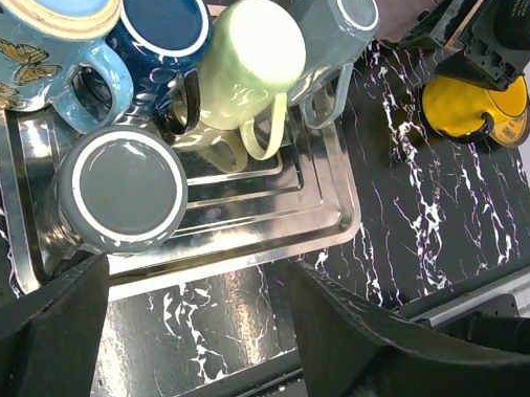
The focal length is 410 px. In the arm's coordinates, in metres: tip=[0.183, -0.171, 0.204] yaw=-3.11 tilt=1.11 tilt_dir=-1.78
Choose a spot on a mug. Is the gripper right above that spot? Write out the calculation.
Mug: pixel (26, 24)
Going straight down, the gripper lands at: (95, 282)
Gap right in the image ≈ -0.067 m
Gap up in the image ≈ 0.130 m
Image right, in the arm's axes = (cos(yaw), sin(yaw)) = (cos(-3.11), sin(-3.11)) = (-1.000, -0.032)
Image up, in the arm's axes = (-sin(yaw), cos(yaw)) = (0.032, -1.000)
Move = gap right × image right + gap up × image up = -0.067 × (-1.000, -0.032) + 0.130 × (0.032, -1.000) = (0.071, -0.128) m
Target = tip + move = (0.183, -0.171) + (0.071, -0.128) = (0.254, -0.299) m
Distance to move = √(0.071² + (-0.128)²) = 0.146 m
Lined up (within 0.02 m)? 0.146 ≥ 0.02, so no
